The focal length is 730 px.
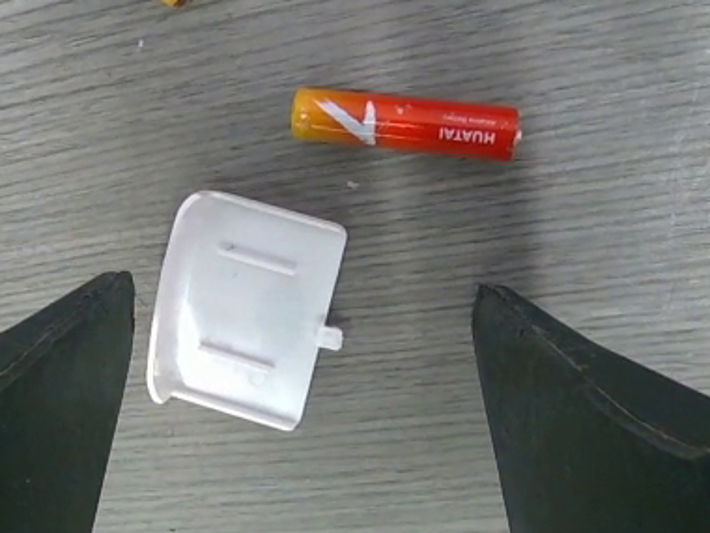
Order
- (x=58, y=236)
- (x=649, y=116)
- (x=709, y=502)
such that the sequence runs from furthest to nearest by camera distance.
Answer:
(x=58, y=236)
(x=649, y=116)
(x=709, y=502)

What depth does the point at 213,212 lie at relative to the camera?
0.154 meters

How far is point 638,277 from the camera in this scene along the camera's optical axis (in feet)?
0.486

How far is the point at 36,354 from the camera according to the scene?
10.0 centimetres

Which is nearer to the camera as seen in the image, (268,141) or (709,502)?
(709,502)

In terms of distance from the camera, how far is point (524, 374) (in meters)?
0.120

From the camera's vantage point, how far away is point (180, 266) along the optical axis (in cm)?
15.8

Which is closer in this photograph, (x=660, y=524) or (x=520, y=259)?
(x=660, y=524)

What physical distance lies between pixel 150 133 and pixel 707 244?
114 millimetres

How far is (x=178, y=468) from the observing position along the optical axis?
0.175 m

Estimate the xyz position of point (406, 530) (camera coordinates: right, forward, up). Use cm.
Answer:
(1.1, 17.1, -5.9)

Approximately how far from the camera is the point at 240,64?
0.146 metres

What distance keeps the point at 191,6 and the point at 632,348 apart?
11.3 centimetres

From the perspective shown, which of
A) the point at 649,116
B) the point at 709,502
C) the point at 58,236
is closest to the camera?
the point at 709,502

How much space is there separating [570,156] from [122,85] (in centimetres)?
9.3

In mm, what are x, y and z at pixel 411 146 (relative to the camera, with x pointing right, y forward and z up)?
(11, 138, 23)

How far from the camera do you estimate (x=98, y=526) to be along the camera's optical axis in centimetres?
18.2

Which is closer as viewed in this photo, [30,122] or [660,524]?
[660,524]

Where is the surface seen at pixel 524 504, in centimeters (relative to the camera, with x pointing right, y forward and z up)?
(2.7, 12.0, -3.7)

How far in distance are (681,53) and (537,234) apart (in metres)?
0.043

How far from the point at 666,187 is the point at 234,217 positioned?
0.282ft

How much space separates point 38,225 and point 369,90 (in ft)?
0.265

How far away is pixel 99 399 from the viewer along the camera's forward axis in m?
0.129
